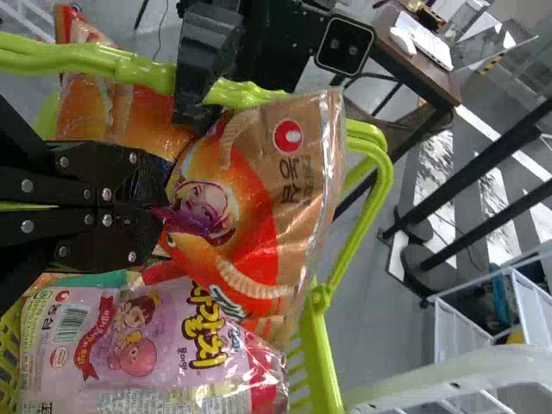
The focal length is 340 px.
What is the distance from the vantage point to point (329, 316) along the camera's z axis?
4.950 ft

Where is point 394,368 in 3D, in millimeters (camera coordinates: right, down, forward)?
(515, 738, 1516)

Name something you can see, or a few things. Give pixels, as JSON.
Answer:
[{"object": "orange bag", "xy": [259, 165]}]

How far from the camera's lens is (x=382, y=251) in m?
1.945

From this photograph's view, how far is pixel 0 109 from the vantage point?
0.091m

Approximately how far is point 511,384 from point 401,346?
1605 millimetres

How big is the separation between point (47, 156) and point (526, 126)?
178.5 centimetres

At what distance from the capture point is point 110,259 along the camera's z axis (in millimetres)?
136

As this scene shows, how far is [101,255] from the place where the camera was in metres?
0.131

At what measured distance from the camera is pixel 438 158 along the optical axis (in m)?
3.143

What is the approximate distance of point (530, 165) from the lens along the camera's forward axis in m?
4.530

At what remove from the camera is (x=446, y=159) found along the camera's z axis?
3215 millimetres

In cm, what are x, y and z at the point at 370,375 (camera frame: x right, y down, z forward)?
(38.6, 72.9, 143.8)

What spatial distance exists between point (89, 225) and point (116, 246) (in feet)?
0.054

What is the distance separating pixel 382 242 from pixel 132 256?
1975 mm

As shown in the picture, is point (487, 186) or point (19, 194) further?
point (487, 186)

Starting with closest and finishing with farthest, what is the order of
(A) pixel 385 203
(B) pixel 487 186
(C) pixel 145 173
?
(C) pixel 145 173
(A) pixel 385 203
(B) pixel 487 186

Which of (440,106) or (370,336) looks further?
(370,336)
